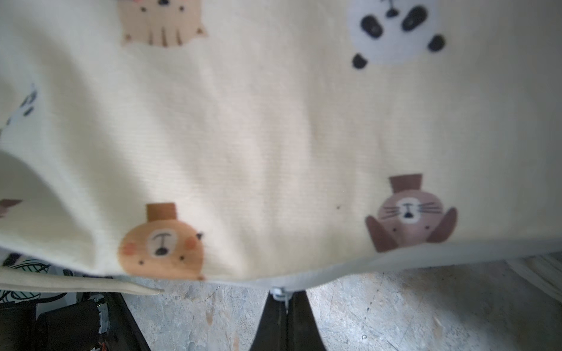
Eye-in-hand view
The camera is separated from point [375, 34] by 73 millimetres.
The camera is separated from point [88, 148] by 65 millimetres.
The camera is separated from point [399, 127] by 70 millimetres.
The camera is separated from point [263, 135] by 69 millimetres.
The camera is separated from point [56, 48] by 66 millimetres.
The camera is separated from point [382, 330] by 133 millimetres.
